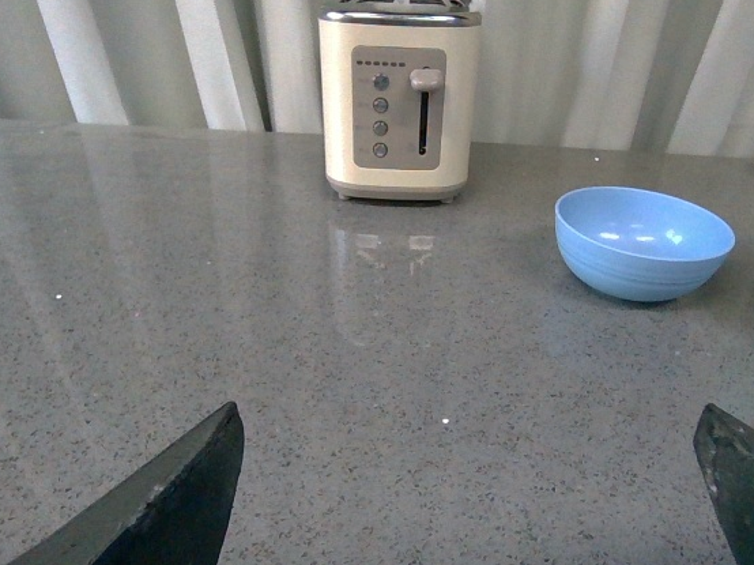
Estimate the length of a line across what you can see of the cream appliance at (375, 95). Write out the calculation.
Real span ≈ 14.2 cm
Endpoints: (323, 93), (472, 99)
Span in pixels = √((472 - 323)² + (99 - 93)²) = 149 px
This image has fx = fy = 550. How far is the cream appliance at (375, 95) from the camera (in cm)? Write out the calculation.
Depth = focal length · real span / span in pixels = 550 · 14.2 / 149 = 52.4 cm
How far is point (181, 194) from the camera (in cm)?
59.1
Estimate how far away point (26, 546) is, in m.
0.236
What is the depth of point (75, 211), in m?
0.541
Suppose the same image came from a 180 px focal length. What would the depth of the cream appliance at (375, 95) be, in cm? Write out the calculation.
Depth = focal length · real span / span in pixels = 180 · 14.2 / 149 = 17.2 cm
